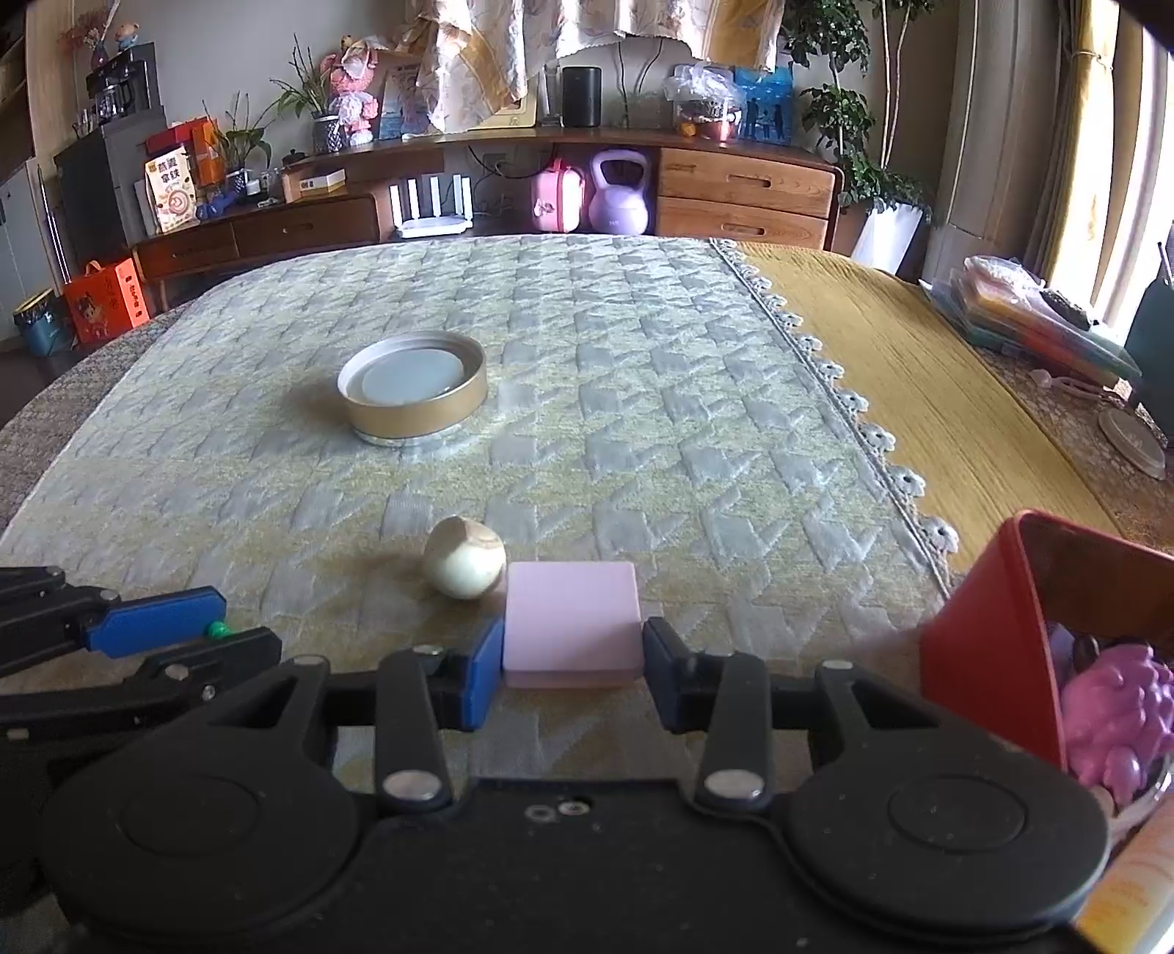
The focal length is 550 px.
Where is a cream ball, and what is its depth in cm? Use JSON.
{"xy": [464, 558], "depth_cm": 17.2}
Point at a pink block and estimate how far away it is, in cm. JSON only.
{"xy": [573, 621], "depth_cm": 14.3}
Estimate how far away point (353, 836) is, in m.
0.045
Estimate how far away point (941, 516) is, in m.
0.216
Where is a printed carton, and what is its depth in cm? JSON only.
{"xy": [174, 193], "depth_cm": 140.3}
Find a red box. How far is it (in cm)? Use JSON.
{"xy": [984, 646], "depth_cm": 12.2}
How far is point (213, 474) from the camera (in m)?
0.235
